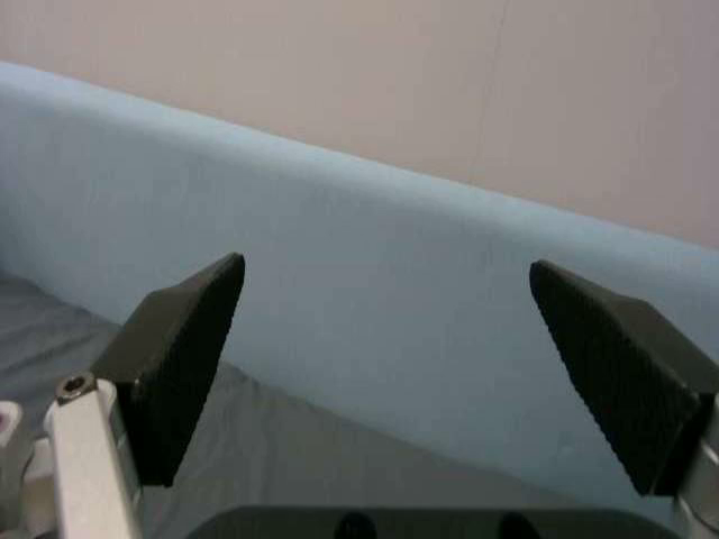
- point column 471, row 37 depth (from camera) (millimetres): 655
- camera-to-point column 493, row 78 distance (millimetres): 666
- point column 443, row 97 depth (from camera) (millimetres): 692
- camera range to point column 599, row 188 (millimetres): 675
- point column 436, row 143 z-depth (millimetres): 719
